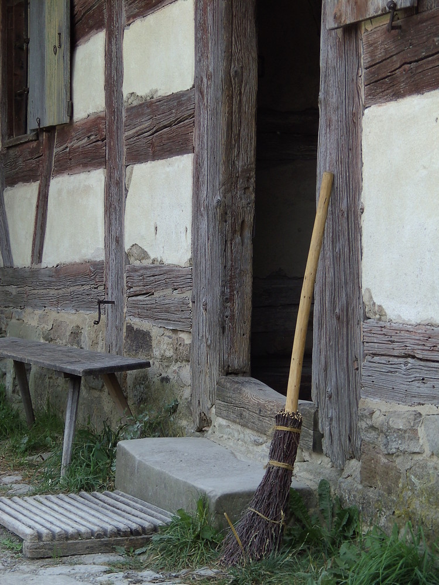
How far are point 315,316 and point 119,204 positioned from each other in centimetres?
198

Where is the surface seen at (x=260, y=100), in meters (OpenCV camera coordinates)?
(0.26, -1.23, 5.09)

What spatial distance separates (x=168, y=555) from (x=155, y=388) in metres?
1.52

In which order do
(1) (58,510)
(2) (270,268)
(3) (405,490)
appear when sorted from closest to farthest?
(3) (405,490) < (1) (58,510) < (2) (270,268)

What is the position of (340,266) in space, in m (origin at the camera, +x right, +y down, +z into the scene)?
(0.48, -0.10, 3.11)

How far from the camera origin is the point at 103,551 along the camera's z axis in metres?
3.13

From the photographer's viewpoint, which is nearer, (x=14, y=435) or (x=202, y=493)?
(x=202, y=493)

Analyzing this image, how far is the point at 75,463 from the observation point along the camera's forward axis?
4207 mm

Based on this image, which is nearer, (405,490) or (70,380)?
(405,490)

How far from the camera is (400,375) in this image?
283 centimetres

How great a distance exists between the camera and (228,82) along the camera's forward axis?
3.91m

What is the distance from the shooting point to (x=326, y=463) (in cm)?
320

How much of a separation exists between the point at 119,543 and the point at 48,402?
264 centimetres

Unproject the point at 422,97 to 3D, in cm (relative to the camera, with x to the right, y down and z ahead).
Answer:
(69, -67, 271)

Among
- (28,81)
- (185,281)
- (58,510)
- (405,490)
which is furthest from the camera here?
(28,81)

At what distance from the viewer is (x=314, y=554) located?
2928 millimetres

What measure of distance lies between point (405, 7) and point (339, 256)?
0.94m

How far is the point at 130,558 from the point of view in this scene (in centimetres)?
306

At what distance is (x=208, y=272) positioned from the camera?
402cm

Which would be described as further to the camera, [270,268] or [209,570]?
[270,268]

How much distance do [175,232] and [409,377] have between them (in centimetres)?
187

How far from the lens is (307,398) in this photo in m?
4.88

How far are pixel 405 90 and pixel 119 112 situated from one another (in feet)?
7.94
